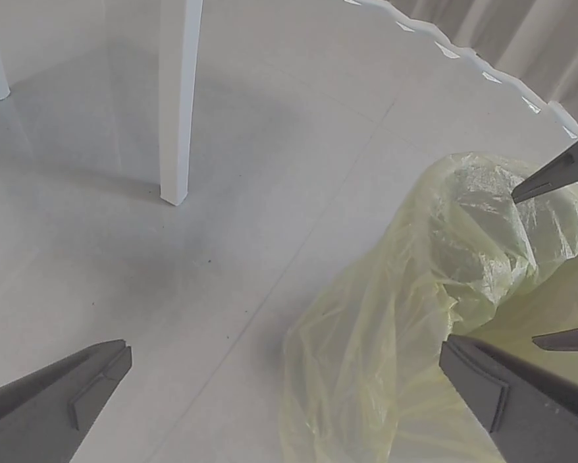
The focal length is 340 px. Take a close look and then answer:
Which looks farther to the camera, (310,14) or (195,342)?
(310,14)

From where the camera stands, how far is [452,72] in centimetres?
90.4

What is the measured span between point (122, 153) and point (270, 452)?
0.41 m

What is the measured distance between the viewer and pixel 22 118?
413mm

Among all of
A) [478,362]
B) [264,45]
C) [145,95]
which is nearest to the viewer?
[478,362]

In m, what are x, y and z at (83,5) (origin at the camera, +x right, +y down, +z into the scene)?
(-0.491, -0.518, 0.610)

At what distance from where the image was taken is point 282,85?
2.047 feet

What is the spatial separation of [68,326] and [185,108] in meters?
0.26

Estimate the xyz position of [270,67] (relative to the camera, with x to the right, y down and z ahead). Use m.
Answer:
(-0.037, -0.335, 0.647)

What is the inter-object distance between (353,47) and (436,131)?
33.0 centimetres

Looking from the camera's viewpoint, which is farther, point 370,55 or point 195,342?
point 370,55

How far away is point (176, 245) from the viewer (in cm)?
39.7

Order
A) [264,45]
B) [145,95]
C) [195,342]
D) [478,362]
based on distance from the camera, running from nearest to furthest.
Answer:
[478,362] < [195,342] < [145,95] < [264,45]

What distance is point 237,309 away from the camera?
0.38 metres

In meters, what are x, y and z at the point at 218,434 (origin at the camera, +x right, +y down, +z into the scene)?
(-0.065, 0.199, 0.308)

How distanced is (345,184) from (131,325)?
36.1 cm

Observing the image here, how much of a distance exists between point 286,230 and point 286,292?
0.09 m

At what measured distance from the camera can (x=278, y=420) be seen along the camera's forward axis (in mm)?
331

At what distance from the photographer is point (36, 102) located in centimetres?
43.5

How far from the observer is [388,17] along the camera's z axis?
3.371 ft

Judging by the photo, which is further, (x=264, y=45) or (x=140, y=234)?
(x=264, y=45)

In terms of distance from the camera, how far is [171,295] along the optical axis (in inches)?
14.42

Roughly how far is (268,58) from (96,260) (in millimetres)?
538
